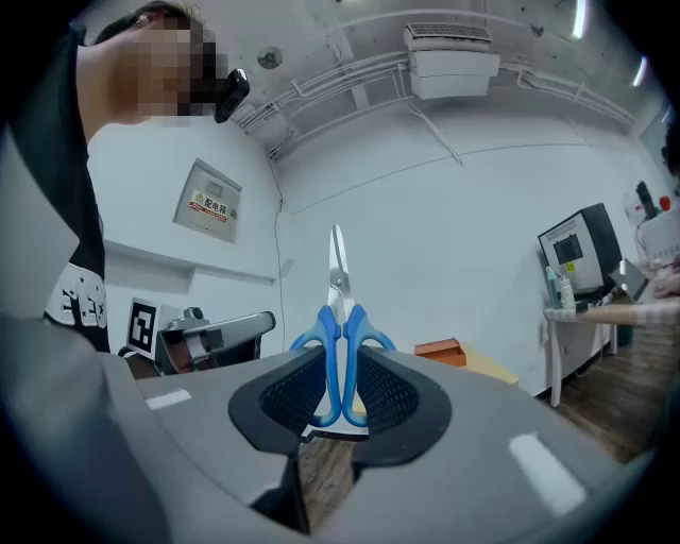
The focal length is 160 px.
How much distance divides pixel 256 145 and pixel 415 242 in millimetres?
1994

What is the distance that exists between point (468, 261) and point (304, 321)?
1323 mm

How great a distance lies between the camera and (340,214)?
53.32 inches

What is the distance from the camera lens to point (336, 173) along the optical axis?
1453 millimetres

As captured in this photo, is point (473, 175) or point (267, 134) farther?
point (267, 134)

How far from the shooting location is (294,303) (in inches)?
53.11

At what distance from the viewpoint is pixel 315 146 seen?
163.4 centimetres

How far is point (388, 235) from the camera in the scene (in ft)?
3.845

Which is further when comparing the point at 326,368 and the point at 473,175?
the point at 473,175

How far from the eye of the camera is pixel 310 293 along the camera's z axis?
1.311 meters

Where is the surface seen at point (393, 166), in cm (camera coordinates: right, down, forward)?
(45.9, -91.5, 125.8)

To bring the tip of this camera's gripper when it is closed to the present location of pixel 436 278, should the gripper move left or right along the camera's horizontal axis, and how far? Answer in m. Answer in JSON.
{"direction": "right", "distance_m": 0.643}

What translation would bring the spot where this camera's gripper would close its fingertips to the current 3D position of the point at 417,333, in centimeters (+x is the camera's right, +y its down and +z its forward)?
(50.7, 38.2, 86.7)

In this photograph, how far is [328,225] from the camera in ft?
4.509

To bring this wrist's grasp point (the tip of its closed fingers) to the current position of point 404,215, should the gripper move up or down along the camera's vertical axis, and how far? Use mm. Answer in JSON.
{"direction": "up", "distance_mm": 463}

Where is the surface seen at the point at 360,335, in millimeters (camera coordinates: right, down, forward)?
(12, 45, 103)

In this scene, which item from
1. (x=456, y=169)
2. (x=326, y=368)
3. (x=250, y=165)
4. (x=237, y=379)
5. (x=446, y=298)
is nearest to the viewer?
(x=237, y=379)

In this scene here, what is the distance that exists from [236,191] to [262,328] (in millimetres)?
1437

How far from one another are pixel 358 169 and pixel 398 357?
64.25 inches

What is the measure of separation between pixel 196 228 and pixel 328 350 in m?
1.160

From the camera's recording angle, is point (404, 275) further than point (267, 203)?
No

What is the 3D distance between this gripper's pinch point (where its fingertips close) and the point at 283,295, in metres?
1.421

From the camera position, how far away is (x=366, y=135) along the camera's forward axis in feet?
4.686

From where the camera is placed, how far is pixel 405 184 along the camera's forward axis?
3.911 ft

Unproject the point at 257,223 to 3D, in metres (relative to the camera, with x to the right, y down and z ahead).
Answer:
(-0.736, -0.388, 1.270)

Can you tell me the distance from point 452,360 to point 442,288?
0.512 m

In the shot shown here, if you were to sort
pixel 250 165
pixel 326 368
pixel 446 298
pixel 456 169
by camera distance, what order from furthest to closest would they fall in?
1. pixel 250 165
2. pixel 456 169
3. pixel 446 298
4. pixel 326 368
